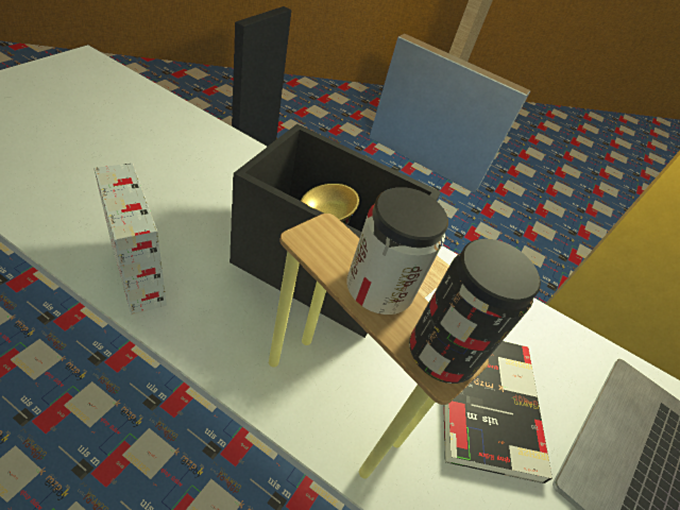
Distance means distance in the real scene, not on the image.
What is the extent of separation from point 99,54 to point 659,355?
2431 mm

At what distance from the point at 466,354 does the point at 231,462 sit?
1.30 meters

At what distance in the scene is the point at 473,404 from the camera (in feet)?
2.52

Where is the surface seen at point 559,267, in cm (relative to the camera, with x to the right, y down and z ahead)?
(118.1, 6.6, 248.3)

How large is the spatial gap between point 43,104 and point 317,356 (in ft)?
3.02

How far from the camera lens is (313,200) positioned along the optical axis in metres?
0.83

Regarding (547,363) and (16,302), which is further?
(16,302)

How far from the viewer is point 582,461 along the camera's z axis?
754mm

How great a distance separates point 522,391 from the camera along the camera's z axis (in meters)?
0.81

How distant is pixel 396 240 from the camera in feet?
1.45

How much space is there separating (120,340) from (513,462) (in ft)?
4.80

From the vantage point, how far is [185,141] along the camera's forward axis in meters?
1.13

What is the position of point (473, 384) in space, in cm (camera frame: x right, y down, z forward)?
(23.0, 22.3, 79.6)

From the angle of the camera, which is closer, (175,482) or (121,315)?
(121,315)

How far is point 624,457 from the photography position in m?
0.77

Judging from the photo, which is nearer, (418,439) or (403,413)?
(403,413)

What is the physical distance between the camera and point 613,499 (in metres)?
0.72
